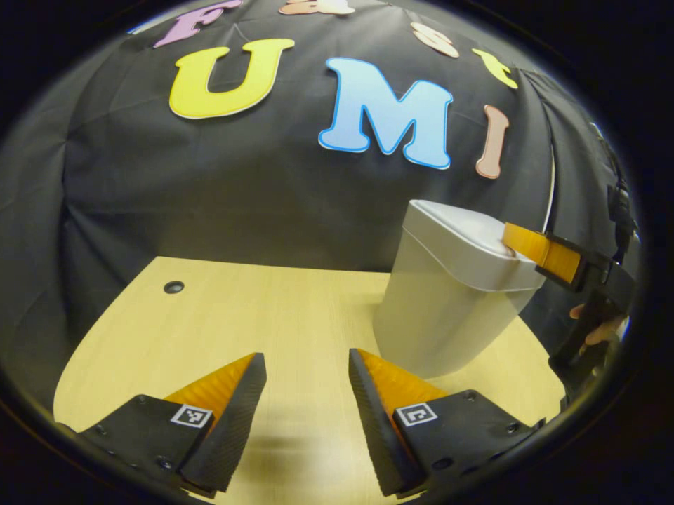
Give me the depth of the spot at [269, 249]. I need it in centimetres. 59.1 centimetres
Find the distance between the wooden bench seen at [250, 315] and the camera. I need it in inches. 17.0 inches
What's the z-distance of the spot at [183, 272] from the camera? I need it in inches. 20.2 inches
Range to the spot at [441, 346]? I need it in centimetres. 26.9 centimetres
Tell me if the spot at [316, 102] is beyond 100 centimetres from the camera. No
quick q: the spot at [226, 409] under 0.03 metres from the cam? No
